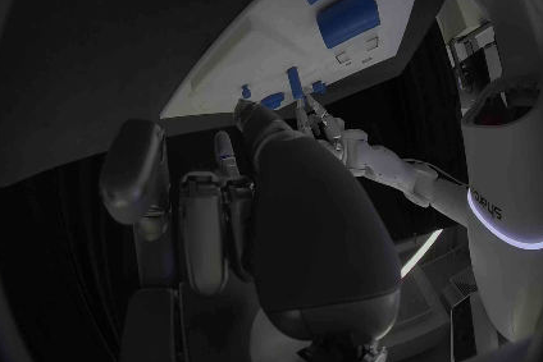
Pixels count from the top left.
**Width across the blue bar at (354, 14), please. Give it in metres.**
About 0.031 metres

